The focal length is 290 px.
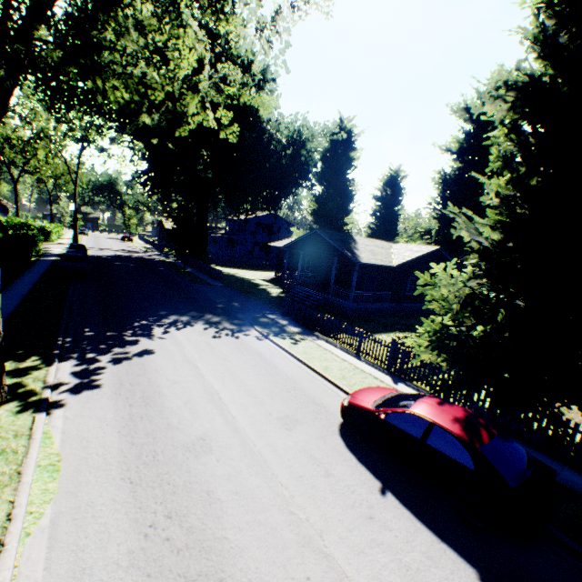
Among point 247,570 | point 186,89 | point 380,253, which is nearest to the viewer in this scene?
point 247,570

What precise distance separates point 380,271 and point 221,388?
819 inches

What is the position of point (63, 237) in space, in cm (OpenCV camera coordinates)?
(-4347, -1015, 5553)

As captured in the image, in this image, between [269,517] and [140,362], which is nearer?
[269,517]

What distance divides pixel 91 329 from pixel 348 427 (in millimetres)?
12202

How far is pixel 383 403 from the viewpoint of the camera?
8.12m

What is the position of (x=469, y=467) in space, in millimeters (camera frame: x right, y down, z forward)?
(3732, 3694, 6078)

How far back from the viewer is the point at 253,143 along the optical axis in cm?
3456

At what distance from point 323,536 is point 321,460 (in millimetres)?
1928

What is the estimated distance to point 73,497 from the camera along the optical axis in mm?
5422

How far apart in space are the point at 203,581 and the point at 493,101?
13.3m

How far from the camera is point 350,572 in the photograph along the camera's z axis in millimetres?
4809

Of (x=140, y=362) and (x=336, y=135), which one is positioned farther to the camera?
(x=336, y=135)

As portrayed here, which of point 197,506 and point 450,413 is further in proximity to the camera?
point 450,413

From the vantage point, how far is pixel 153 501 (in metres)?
5.56

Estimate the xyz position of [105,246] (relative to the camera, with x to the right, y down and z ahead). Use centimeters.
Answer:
(-3223, -768, 5069)

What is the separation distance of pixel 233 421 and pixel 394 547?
185 inches

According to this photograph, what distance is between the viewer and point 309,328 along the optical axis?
18.1 metres

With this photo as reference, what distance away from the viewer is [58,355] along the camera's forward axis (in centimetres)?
1045

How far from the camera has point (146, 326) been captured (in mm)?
14898

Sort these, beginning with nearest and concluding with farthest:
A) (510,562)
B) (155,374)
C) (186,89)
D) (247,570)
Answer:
1. (247,570)
2. (510,562)
3. (155,374)
4. (186,89)

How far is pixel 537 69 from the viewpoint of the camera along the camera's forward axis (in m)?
8.22

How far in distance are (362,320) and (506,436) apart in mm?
15897
